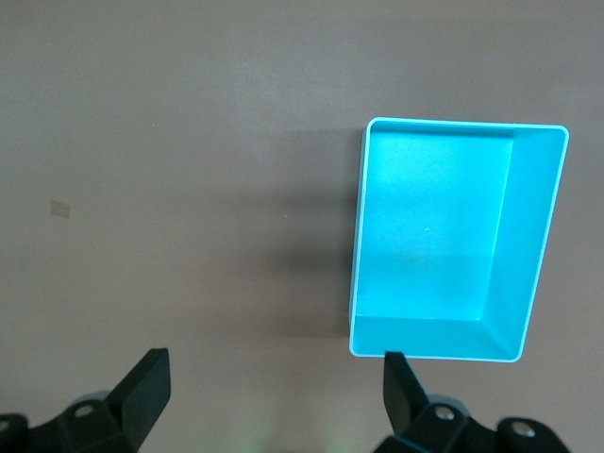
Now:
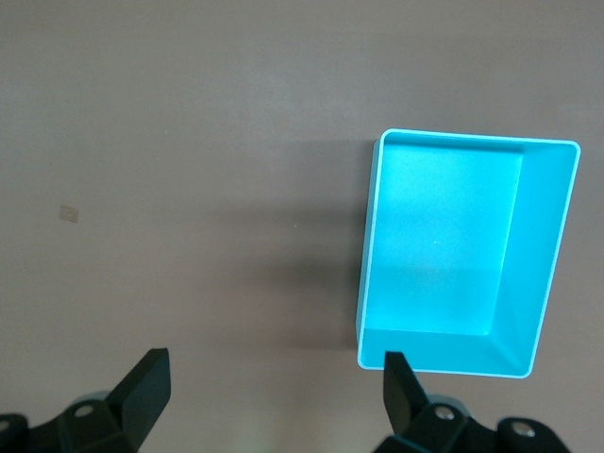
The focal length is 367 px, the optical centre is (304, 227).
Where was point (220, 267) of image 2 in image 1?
[212, 259]
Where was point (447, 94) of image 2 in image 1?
[436, 80]
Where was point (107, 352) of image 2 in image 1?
[104, 344]
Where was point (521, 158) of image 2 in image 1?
[511, 143]
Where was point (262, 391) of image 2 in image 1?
[259, 379]
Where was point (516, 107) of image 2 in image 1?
[506, 91]
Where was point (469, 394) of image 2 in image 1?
[462, 377]
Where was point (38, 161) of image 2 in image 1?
[26, 157]
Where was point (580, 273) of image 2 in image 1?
[572, 257]
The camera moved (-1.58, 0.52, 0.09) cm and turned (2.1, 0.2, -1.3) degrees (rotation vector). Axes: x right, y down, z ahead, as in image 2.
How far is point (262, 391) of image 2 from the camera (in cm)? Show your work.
Match in image 1: (259, 379)
Lens distortion: small
With the camera's turn undone = (259, 379) rotated by (-2.1, -0.2, 1.3) degrees = (253, 394)
Parallax in x = 253 - 262 = -9 px, too small to triangulate
Estimated depth ~ 62.0 cm
